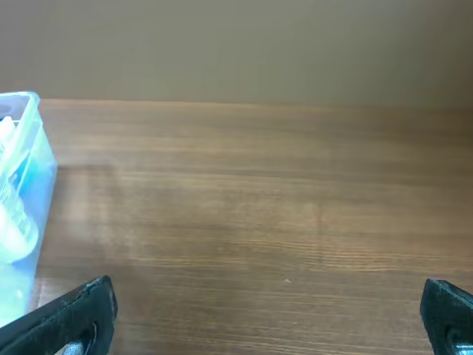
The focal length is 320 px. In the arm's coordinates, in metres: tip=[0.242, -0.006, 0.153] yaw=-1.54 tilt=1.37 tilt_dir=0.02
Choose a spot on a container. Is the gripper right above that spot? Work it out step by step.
Container: at (9, 158)
Spot straight below the gripper: below the picture
Offset right in the picture ≈ -0.222 m
Offset up in the picture ≈ 0.166 m
Picture right, in the arm's axes = (cos(yaw), sin(yaw)) = (cos(-1.54), sin(-1.54)) = (0.031, -1.000)
Picture up, in the arm's axes = (-sin(yaw), cos(yaw)) = (1.000, 0.031)
Move = offset right × picture right + offset up × picture up = -0.222 × (0.031, -1.000) + 0.166 × (1.000, 0.031) = (0.159, 0.227) m
Target = tip + move = (0.242, -0.006) + (0.159, 0.227) = (0.401, 0.221) m
Length of the move = √(0.159² + 0.227²) = 0.277 m
Lined up (within 0.02 m)? 0.277 ≥ 0.02, so no
